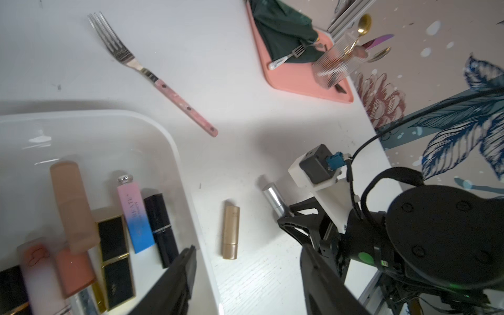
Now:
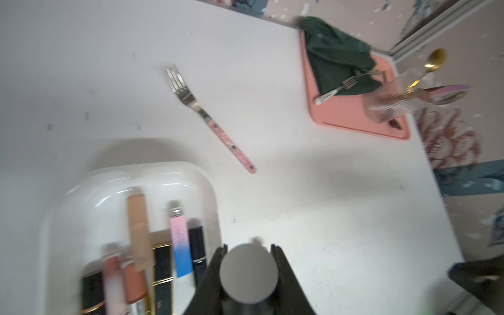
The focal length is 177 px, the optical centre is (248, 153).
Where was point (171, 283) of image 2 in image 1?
[127, 259]
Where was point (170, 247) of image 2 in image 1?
[121, 219]
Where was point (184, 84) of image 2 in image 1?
[118, 40]
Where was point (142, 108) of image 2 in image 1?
[62, 65]
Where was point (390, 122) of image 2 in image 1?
[336, 87]
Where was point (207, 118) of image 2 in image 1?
[154, 79]
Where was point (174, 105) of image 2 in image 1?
[108, 64]
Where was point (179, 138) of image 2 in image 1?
[119, 100]
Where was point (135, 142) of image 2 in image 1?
[57, 105]
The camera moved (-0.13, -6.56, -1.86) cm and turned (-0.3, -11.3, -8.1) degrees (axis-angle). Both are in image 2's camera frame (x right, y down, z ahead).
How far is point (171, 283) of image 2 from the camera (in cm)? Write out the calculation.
Same point in image 1: (127, 259)
Lens distortion: small, but non-square pixels can throw off triangulation
Depth by eye ~ 21.6 cm
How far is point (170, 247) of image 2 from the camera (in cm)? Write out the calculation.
Same point in image 1: (121, 219)
Lens distortion: small, but non-square pixels can throw off triangulation
Depth by eye ~ 22.5 cm
